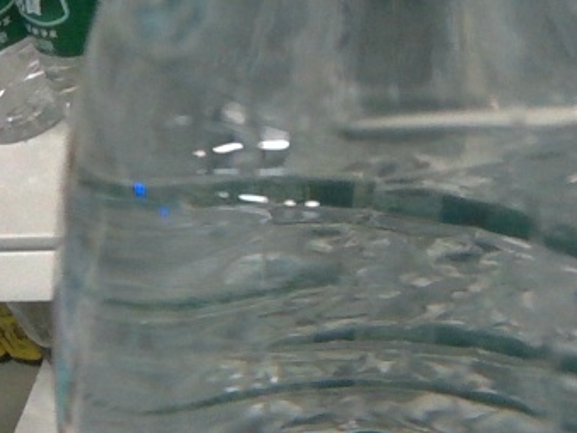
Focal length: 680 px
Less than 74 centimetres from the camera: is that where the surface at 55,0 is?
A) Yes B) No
A) Yes
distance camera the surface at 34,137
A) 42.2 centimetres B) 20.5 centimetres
A) 42.2 centimetres
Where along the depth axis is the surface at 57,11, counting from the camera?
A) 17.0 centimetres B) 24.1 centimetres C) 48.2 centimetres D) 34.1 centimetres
D) 34.1 centimetres
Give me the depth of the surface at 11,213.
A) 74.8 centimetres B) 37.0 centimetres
B) 37.0 centimetres
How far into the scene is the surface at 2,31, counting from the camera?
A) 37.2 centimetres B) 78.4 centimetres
A) 37.2 centimetres
